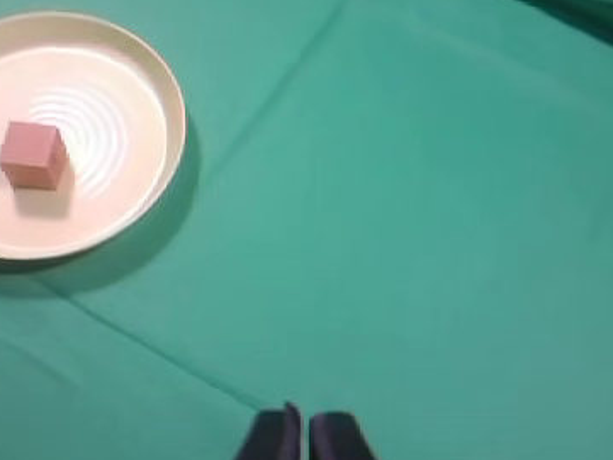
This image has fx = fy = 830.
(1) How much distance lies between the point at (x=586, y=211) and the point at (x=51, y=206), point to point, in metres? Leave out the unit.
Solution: 0.356
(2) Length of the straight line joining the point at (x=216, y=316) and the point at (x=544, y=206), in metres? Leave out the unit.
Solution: 0.232
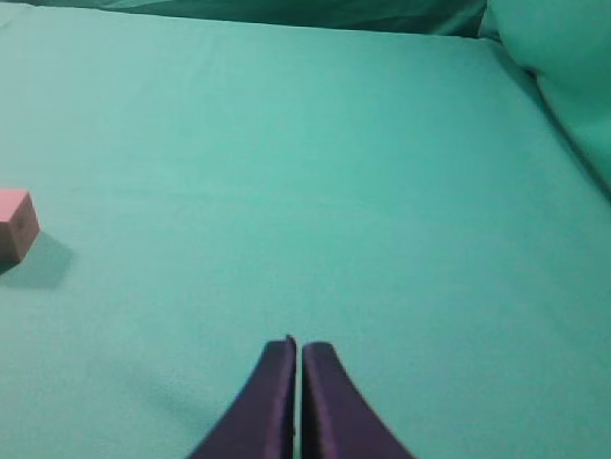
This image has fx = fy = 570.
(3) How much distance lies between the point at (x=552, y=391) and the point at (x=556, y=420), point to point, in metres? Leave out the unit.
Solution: 0.017
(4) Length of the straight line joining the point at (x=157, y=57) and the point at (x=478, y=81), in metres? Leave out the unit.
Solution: 0.326
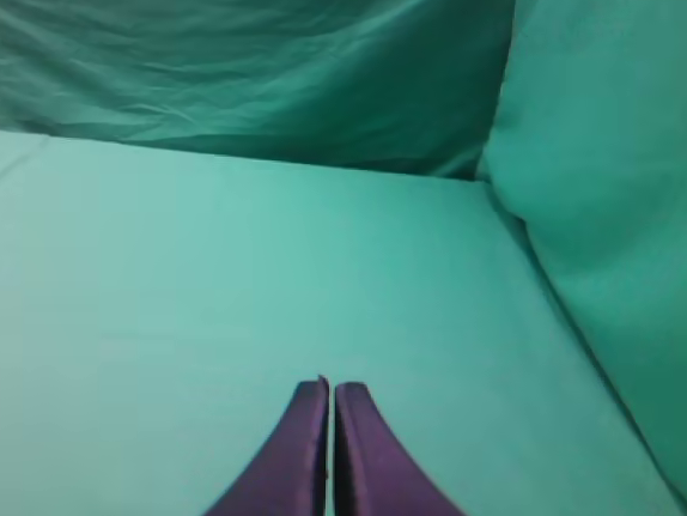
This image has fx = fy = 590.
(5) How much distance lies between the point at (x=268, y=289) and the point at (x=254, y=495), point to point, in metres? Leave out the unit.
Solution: 0.422
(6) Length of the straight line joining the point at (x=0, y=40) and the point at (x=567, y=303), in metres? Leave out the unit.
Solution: 0.728
